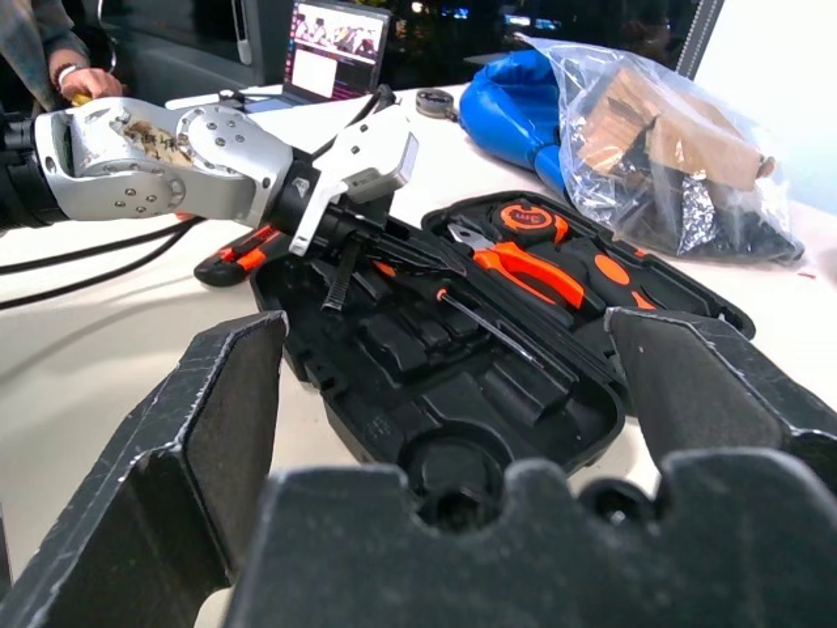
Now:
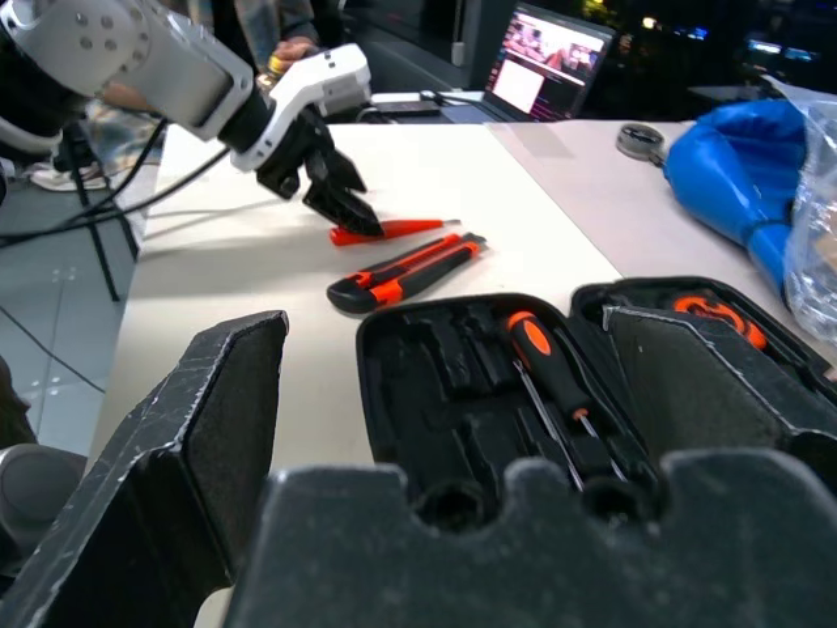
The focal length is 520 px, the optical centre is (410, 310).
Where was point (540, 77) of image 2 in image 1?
[334, 62]
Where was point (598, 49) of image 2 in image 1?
[379, 29]
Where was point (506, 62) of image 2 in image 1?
[297, 52]
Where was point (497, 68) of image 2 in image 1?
[290, 59]
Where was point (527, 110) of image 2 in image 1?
[329, 95]
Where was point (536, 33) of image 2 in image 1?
[320, 21]
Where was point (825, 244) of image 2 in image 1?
[583, 149]
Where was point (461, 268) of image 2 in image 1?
hidden
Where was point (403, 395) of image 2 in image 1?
[296, 335]
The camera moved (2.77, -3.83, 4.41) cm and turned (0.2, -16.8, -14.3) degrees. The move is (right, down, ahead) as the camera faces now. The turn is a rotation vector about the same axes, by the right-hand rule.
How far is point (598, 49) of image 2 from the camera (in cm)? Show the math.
In image 1: (379, 29)
Lens distortion: small
With the camera's turn undone = (379, 29) rotated by (-0.2, 16.8, 14.3) degrees = (607, 39)
Disparity in y = 39 - 49 = -10 px
Pixels from centre = 39 - 310 = -271 px
Depth = (focal length * move down - pixels from centre * move ahead) / disparity = (520 * (-3.83) - (-271) * 4.41) / (-10) = (-1991.6 - (-1195.11)) / (-10) = -796.49 / (-10) = 79.6 cm
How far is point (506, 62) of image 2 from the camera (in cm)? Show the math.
In image 1: (297, 52)
Lens distortion: small
With the camera's turn undone = (297, 52) rotated by (-0.2, 16.8, 14.3) degrees = (516, 54)
Disparity in x = 516 - 506 = 10 px
Pixels from centre = 516 - 410 = 106 px
Depth = (focal length * move right - pixels from centre * move ahead) / disparity = (520 * 2.77 - 106 * 4.41) / 10 = (1440.4 - 467.46) / 10 = 972.94 / 10 = 97.3 cm
